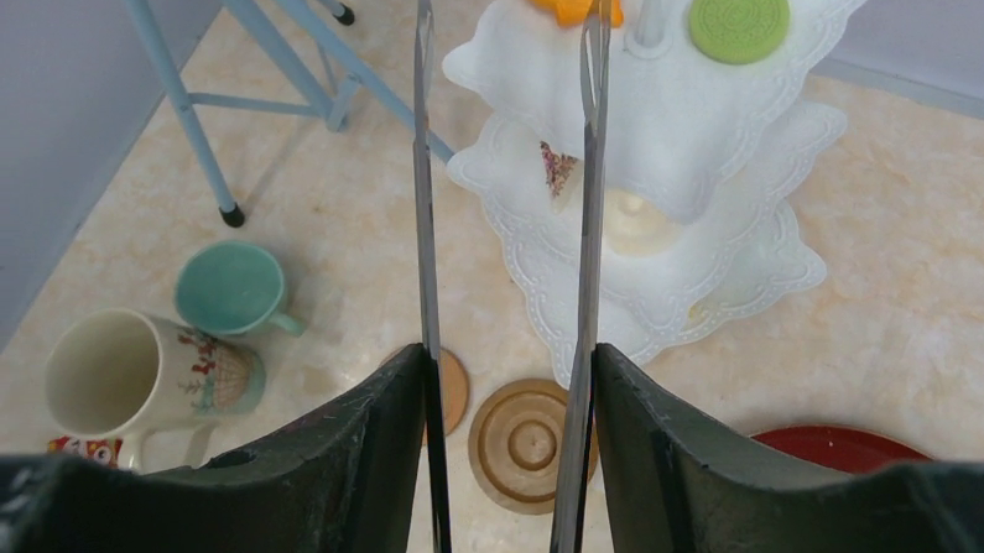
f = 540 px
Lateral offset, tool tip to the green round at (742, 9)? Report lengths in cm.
10.3 cm to the right
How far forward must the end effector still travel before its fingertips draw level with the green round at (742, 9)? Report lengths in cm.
17.0 cm
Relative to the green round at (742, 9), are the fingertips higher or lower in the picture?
lower
